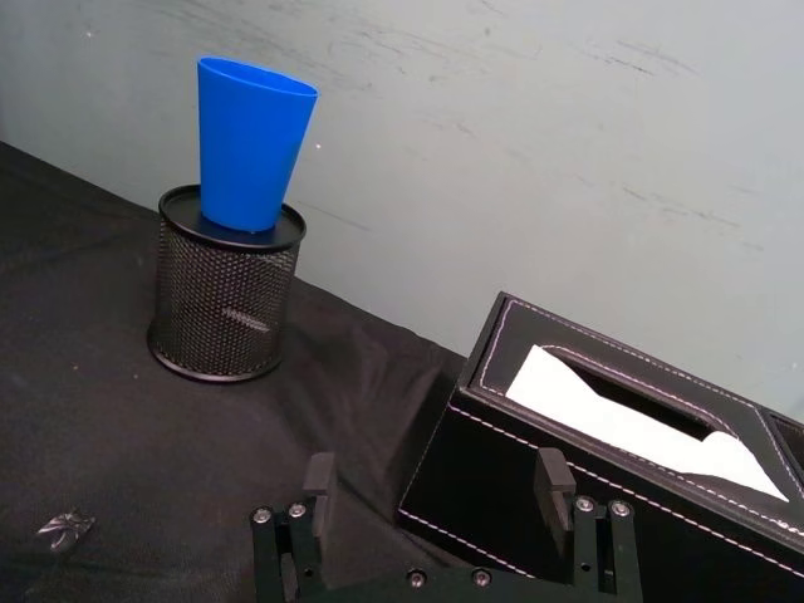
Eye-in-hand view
- The blue cup length, in m?
- approx. 0.093 m
- I'd like to know the width of the blue cup. In m, please.
- approx. 0.051 m
- Let me know the depth of the blue cup. In m, please.
- approx. 0.244 m
